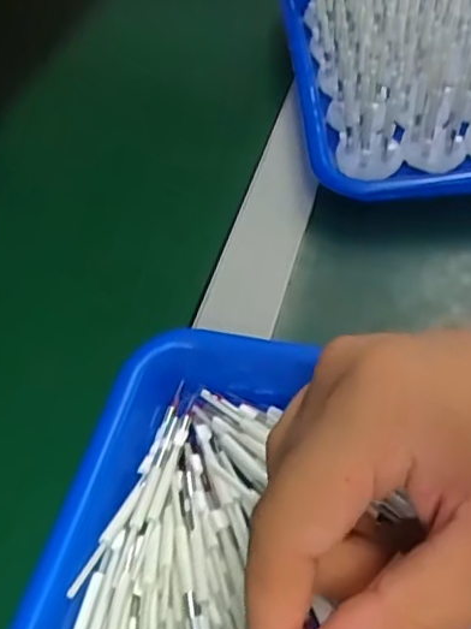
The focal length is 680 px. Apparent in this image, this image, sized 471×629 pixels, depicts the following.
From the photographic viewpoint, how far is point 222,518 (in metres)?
0.268

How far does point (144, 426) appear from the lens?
30.0 cm

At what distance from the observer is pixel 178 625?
0.247 metres

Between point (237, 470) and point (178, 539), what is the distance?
0.036m

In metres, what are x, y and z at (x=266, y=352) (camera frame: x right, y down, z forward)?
(0.014, 0.016, 0.300)

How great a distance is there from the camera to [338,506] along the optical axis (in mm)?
176

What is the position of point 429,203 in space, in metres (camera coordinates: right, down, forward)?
(0.111, -0.063, 0.379)

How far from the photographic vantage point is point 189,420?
0.980ft

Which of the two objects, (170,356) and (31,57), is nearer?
(170,356)

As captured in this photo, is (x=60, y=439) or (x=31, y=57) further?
(x=60, y=439)

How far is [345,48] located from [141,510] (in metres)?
0.341

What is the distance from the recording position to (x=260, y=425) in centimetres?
28.9

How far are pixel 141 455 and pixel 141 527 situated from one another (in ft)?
0.113

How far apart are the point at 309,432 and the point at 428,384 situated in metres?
0.034

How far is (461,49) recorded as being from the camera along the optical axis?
1.475 feet

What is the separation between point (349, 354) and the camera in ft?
0.648

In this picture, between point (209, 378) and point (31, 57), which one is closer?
point (209, 378)

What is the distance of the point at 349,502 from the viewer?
17.6 cm

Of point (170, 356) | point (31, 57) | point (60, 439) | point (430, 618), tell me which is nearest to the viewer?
point (430, 618)

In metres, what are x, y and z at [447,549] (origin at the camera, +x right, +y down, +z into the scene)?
(0.056, 0.061, 0.183)

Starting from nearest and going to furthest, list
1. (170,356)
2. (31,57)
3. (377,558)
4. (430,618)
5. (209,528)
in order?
(430,618) < (377,558) < (209,528) < (170,356) < (31,57)

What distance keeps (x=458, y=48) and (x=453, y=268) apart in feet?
0.634
